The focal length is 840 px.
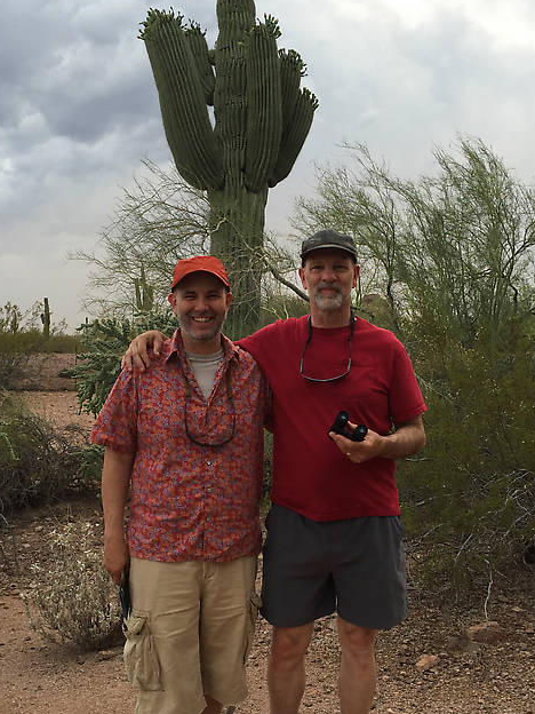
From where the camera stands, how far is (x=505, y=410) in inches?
215

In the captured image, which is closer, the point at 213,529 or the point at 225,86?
the point at 213,529

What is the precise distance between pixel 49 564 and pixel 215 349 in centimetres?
465

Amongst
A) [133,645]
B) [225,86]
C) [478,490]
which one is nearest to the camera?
[133,645]

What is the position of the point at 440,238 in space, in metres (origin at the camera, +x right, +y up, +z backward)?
(2.07, 1.42, -10.07)

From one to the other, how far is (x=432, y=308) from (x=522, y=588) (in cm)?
356

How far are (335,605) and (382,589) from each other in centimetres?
27

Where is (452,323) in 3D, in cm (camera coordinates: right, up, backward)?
(202, 37, -915)

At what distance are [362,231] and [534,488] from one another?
568 cm

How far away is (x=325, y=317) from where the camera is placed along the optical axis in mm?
3143

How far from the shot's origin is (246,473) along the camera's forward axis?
9.74 feet

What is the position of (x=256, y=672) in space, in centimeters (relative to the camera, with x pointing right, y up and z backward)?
(-6, -183, -480)

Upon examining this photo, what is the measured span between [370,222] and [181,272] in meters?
7.84

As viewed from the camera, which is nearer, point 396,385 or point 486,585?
point 396,385

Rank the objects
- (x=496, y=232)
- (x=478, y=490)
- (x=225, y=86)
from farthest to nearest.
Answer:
1. (x=225, y=86)
2. (x=496, y=232)
3. (x=478, y=490)

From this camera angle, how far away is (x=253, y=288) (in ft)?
36.5

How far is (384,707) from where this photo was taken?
419 centimetres

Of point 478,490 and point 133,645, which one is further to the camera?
point 478,490

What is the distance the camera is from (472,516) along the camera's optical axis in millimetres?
5291

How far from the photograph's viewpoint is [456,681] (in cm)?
445

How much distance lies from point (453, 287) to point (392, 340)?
6838 mm

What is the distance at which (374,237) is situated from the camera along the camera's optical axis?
1041cm

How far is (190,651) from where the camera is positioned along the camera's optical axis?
289 centimetres
